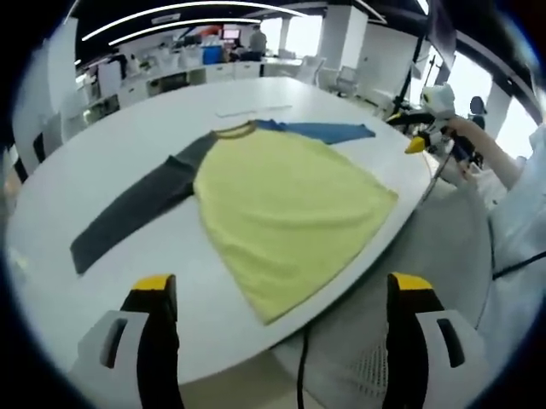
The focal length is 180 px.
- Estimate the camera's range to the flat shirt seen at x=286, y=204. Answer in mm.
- 309 millimetres.
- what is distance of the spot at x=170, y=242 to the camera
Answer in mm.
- 233 millimetres.
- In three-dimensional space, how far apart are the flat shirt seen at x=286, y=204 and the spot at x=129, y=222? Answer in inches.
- 11.4 inches.
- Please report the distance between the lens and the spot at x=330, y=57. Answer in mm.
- 3191 millimetres.
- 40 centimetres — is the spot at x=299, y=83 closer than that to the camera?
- No.
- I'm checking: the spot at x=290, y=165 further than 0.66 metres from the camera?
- No.
